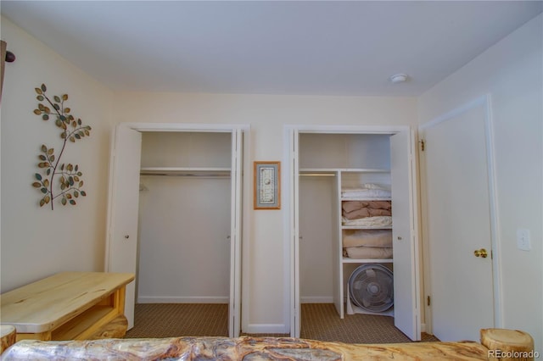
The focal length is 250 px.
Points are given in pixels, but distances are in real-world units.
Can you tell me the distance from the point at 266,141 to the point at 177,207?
1.52 m

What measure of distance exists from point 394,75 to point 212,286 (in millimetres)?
3074

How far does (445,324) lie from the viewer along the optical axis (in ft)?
7.36

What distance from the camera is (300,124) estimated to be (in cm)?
264

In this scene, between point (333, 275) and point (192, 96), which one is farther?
point (333, 275)

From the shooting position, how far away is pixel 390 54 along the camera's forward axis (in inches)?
74.0

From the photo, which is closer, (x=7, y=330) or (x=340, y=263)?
(x=7, y=330)

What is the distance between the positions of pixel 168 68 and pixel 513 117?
8.20ft

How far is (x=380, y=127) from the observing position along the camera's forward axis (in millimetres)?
2635

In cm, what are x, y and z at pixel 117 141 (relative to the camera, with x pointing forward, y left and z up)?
(240, 146, 37)

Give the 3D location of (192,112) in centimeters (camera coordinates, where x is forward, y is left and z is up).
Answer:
(260, 81, 70)

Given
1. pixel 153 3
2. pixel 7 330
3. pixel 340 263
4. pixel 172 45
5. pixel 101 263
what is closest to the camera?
pixel 7 330

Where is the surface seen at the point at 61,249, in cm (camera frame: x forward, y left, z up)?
(196, 162, -53)

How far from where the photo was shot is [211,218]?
3.27m

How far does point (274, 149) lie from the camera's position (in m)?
2.62

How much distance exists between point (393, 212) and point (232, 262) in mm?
1753

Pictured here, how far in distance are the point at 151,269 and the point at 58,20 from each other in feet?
8.86

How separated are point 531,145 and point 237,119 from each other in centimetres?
223

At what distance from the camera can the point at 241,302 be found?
8.16 feet

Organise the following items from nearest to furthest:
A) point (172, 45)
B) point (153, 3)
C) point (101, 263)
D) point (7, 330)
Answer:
point (7, 330) < point (153, 3) < point (172, 45) < point (101, 263)

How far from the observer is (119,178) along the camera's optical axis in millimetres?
2395

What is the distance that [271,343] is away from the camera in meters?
0.71

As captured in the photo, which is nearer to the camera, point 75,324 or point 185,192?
point 75,324
